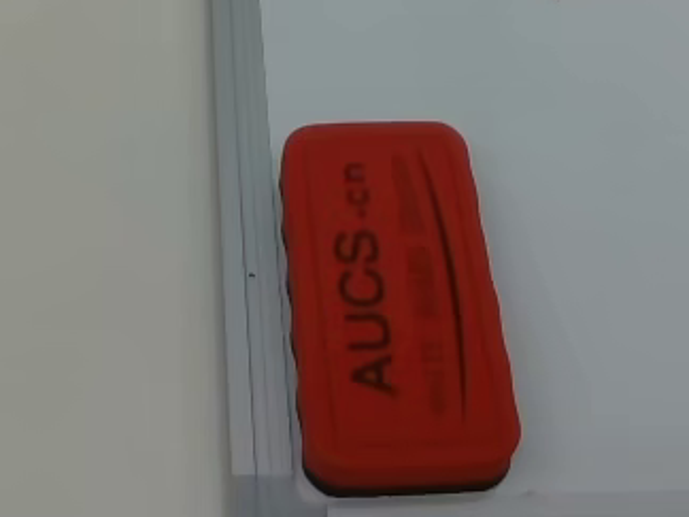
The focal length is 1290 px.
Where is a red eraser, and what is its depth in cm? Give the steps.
Position in the image: (398, 347)
Endpoints: (384, 124), (415, 493)
Apparent span = sqrt((415 - 384)^2 + (493 - 124)^2) = 370 px
True span ≈ 11.3 cm
Depth = focal length * true span / apparent span = 1290 * 11.3 / 370 = 39.4 cm
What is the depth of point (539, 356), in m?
0.38
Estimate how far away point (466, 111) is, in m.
0.44
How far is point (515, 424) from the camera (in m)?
0.35
